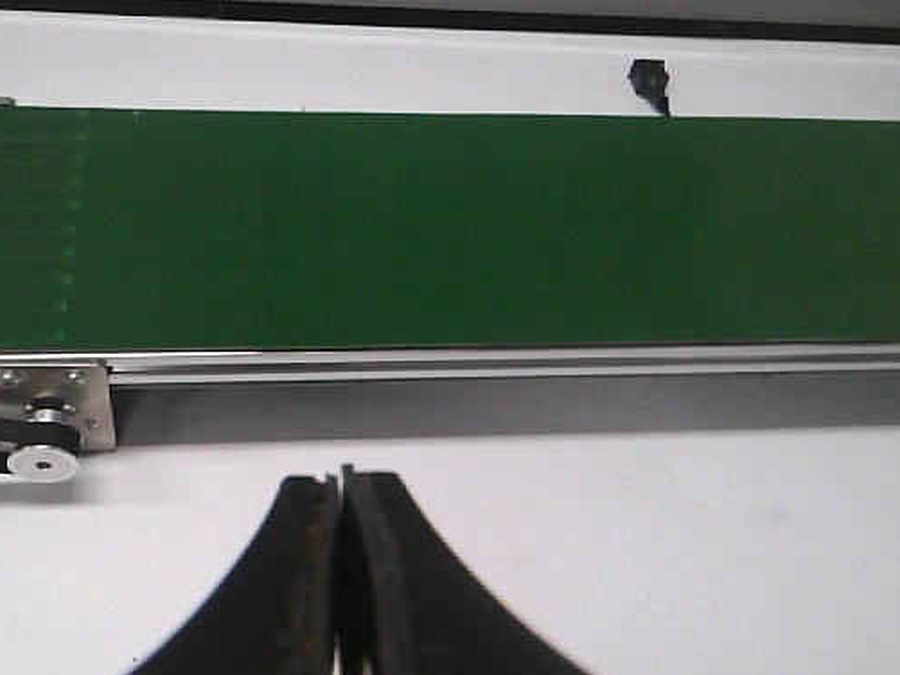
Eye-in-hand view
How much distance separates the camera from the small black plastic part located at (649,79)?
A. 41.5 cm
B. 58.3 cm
B. 58.3 cm
